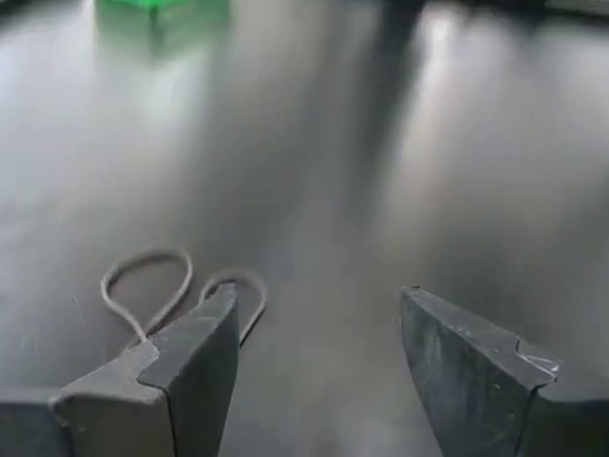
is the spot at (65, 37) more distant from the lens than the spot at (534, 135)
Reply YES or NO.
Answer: YES
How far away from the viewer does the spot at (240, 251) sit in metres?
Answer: 0.216 m
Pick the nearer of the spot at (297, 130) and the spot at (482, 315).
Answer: the spot at (482, 315)
